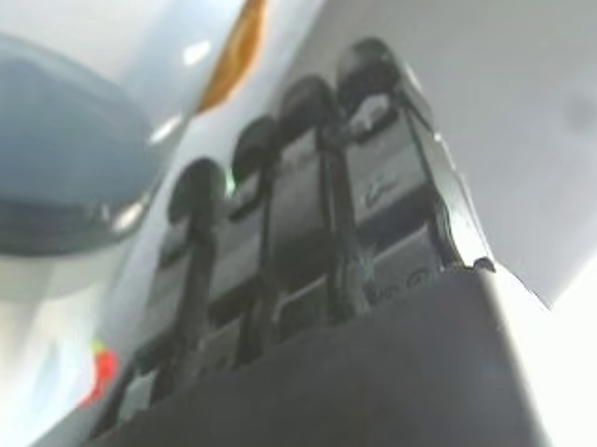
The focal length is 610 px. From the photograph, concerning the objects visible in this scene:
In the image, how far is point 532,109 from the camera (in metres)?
0.537

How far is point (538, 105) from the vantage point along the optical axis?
536mm

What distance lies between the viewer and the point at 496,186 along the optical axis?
569mm

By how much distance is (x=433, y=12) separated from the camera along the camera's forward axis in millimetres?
518

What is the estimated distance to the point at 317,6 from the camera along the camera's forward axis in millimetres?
392

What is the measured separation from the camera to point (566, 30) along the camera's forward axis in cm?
50.7

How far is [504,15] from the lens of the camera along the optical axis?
0.511 meters

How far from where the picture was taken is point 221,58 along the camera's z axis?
248mm

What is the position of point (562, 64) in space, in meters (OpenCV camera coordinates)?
(0.206, -0.125, 0.519)

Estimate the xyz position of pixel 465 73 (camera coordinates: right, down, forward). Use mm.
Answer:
(136, -124, 535)

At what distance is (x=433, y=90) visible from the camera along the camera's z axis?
21.45 inches
